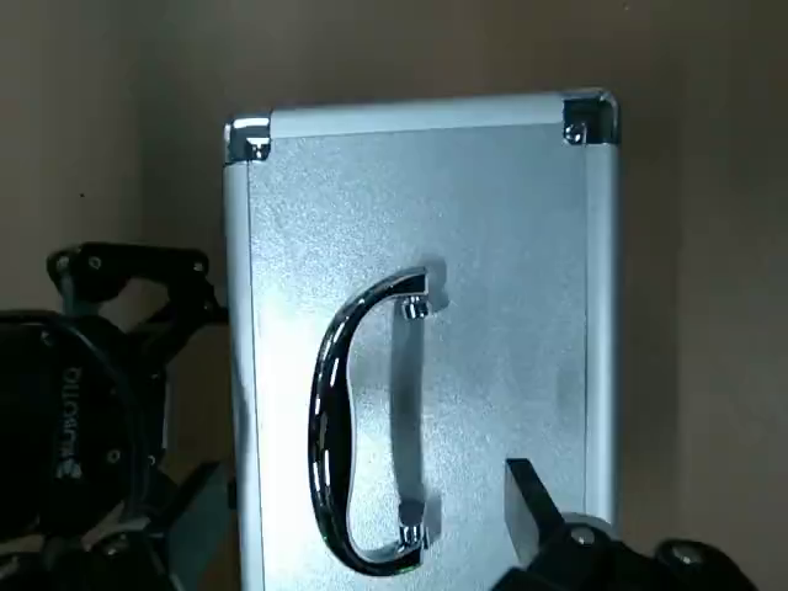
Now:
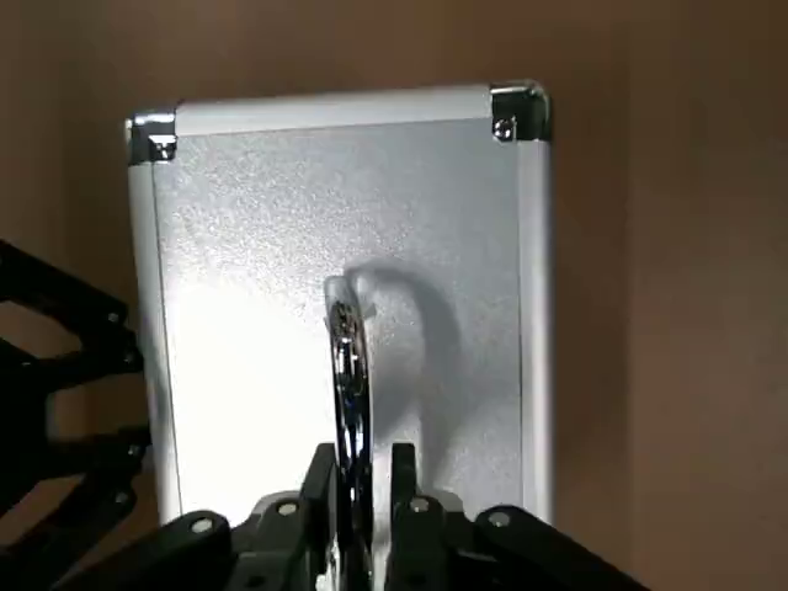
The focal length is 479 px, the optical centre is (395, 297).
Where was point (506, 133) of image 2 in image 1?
[576, 137]
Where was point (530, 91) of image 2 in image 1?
[599, 98]
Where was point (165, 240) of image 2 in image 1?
[256, 233]
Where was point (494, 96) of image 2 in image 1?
[566, 103]
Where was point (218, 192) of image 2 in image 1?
[306, 189]
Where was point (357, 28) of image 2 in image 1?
[418, 45]
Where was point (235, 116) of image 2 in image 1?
[325, 120]
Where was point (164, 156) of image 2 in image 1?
[258, 157]
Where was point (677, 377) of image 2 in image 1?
[731, 387]
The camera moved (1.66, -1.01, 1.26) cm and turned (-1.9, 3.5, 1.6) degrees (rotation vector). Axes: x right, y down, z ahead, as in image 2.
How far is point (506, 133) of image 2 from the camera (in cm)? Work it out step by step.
In image 1: (576, 137)
Lens distortion: small
Without the rotation = (576, 137) rotated by (1.9, -3.5, -1.6) degrees = (541, 118)
Shift in x = 541 - 506 = 35 px
Pixels from centre = 541 - 395 = 146 px
Depth = (focal length × move right - pixels from centre × move ahead) / shift = (479 × 1.66 - 146 × 1.26) / 35 = (795.14 - 183.96) / 35 = 611.18 / 35 = 17.5 cm
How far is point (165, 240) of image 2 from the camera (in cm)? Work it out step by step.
In image 1: (256, 233)
Lens distortion: small
Without the rotation = (256, 233) rotated by (1.9, -3.5, -1.6) degrees = (221, 220)
Shift in x = 221 - 165 = 56 px
Pixels from centre = 221 - 395 = -174 px
Depth = (focal length × move right - pixels from centre × move ahead) / shift = (479 × 1.66 - (-174) × 1.26) / 56 = (795.14 - (-219.24)) / 56 = 1014.38 / 56 = 18.1 cm
